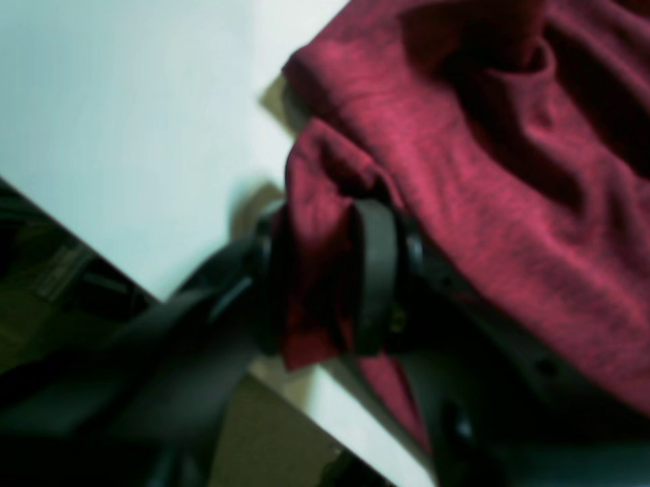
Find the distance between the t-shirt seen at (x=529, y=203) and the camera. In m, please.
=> 0.130m, roughly.
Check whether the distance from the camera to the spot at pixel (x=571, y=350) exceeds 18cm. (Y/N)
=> N
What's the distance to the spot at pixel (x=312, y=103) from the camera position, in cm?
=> Depth: 12.9cm.
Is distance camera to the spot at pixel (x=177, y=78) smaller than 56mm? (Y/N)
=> N
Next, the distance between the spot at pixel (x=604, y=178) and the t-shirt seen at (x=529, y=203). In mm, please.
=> About 29mm.
